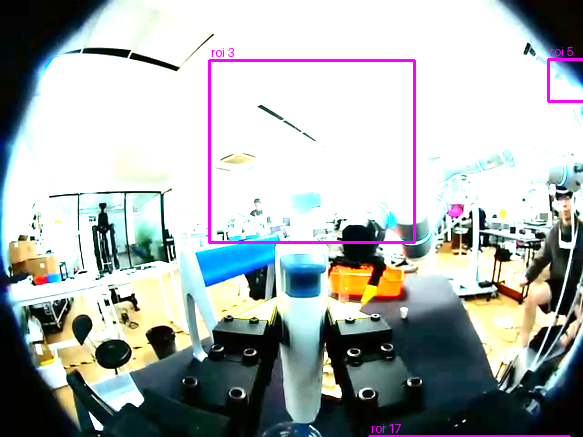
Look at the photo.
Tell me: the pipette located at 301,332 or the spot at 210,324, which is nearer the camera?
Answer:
The pipette located at 301,332
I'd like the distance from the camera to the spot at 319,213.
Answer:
5.87 m
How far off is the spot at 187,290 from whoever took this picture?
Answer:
0.29 m
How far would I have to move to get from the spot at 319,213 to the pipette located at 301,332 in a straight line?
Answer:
5.84 m
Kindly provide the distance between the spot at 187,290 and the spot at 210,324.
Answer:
0.07 m
